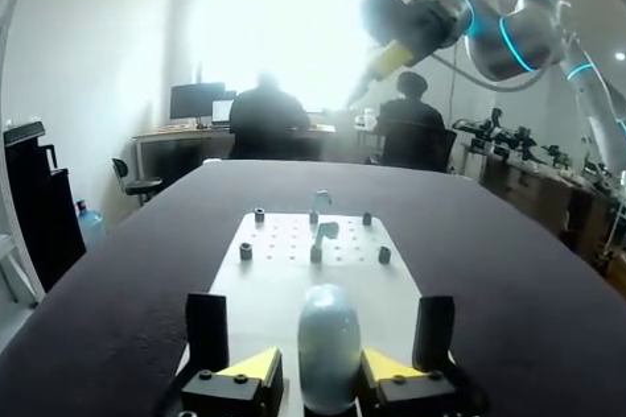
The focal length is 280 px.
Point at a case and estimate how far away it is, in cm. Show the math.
Location: (326, 321)
Endpoints: (297, 350), (361, 350)
Size in the image = 361 - 297 = 64 px
Real size ≈ 2.3 cm
Distance from the camera = focal length · real size / size in the image = 280 · 2.3 / 64 = 10.1 cm
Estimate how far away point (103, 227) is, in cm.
131.3
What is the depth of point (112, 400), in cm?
10.4
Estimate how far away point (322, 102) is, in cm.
240.2
